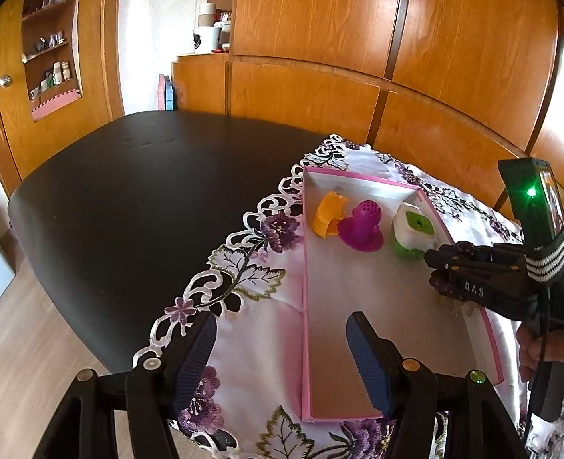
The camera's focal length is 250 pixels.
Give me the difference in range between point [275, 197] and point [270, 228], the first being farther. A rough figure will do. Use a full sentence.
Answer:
Behind point [270, 228], at a greater camera distance, sits point [275, 197], by 5cm.
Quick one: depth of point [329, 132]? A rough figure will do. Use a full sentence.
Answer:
From where the picture was taken, point [329, 132] is about 56cm away.
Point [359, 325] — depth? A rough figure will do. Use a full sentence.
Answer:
By my estimate, point [359, 325] is 10cm from the camera.
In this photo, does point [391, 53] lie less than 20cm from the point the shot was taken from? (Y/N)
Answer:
N
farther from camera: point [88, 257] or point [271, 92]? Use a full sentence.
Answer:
Between point [88, 257] and point [271, 92], the greater distance from the camera belongs to point [271, 92].
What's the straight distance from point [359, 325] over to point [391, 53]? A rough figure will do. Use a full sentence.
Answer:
As the crow flies, point [359, 325] to point [391, 53] is 54cm.
